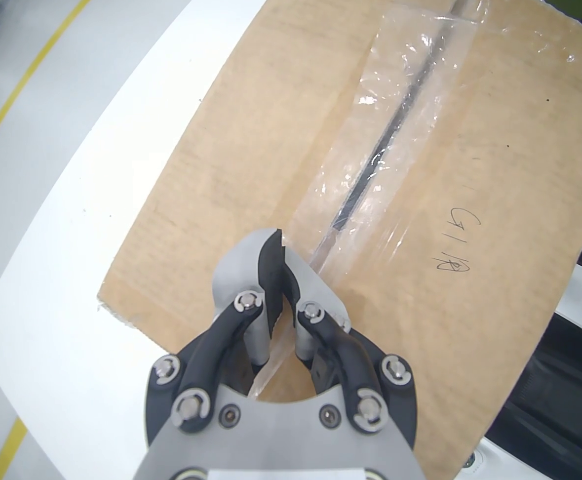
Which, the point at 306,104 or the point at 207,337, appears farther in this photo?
the point at 306,104

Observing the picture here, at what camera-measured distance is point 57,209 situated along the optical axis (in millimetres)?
372

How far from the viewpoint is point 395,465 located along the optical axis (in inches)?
1.96

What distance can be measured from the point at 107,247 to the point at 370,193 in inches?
15.39

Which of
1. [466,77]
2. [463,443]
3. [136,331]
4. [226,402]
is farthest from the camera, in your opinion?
[136,331]

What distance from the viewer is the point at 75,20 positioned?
1.342 m

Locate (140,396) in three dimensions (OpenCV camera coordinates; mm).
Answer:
(-213, 221, 304)

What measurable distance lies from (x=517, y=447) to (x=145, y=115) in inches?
38.03

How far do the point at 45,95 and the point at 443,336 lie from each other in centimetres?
215.7

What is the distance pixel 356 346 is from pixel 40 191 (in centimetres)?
179.6

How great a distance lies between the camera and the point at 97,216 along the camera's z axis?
0.356 metres

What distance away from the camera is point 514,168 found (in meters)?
0.127

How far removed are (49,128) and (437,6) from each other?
189.9 centimetres

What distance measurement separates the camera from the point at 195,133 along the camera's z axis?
159mm

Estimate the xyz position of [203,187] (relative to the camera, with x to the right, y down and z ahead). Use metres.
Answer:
(-0.057, -0.034, 0.152)

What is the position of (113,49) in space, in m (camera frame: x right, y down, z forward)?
(-1.010, -1.092, 1.247)

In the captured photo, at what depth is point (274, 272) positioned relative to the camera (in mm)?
110

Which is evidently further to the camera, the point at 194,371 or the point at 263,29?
the point at 263,29

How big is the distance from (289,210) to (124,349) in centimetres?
34.6

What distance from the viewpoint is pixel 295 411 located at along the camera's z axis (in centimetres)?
5.9

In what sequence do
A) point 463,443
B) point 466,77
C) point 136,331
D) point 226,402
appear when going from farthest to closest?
1. point 136,331
2. point 466,77
3. point 463,443
4. point 226,402

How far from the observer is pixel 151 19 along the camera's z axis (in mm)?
1243

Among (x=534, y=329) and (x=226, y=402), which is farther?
(x=534, y=329)
